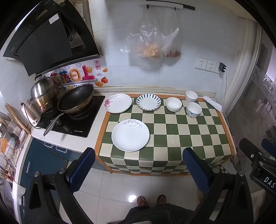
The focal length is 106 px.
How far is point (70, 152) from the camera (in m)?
0.610
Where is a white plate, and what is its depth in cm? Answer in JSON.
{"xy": [130, 135], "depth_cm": 58.9}
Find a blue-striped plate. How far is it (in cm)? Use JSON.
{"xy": [148, 101], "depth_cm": 76.6}
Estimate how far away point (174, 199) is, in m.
0.870
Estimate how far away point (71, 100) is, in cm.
71.9
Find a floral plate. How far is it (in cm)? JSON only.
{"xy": [118, 103], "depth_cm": 77.5}
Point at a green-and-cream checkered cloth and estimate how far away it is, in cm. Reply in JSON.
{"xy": [172, 131], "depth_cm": 59.4}
